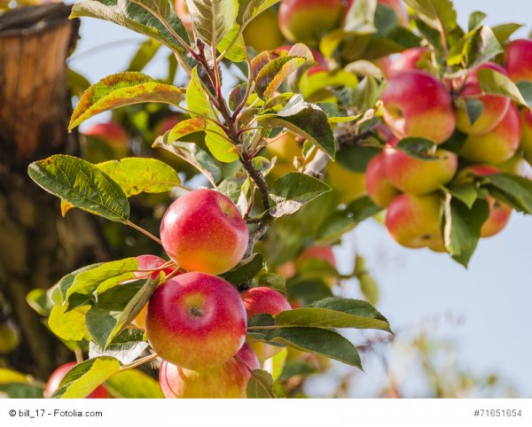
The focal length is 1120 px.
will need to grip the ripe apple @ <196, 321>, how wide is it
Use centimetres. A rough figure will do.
7 centimetres
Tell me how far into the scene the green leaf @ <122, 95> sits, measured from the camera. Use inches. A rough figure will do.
31 inches
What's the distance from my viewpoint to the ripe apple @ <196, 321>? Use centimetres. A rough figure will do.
79 centimetres
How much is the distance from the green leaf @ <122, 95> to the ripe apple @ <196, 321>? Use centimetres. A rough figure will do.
17 centimetres
